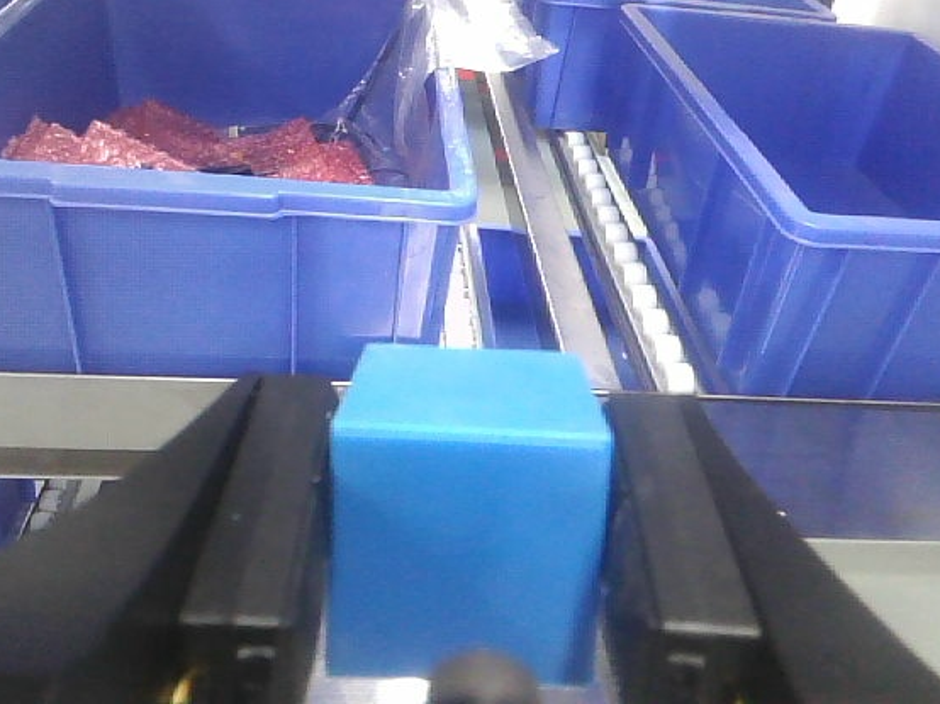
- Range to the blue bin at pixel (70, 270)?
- 49.5 cm.
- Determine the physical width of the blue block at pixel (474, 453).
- 3.3 cm.
